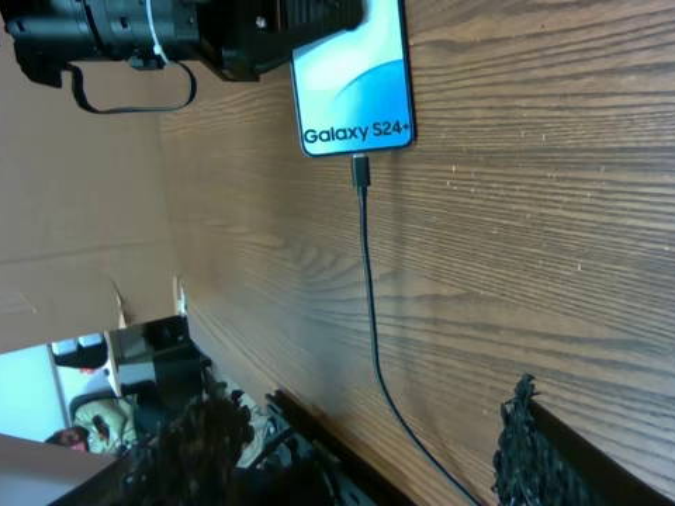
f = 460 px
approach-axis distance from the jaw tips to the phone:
252 mm
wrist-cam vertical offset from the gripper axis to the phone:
56 mm up
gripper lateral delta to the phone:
19 mm to the left
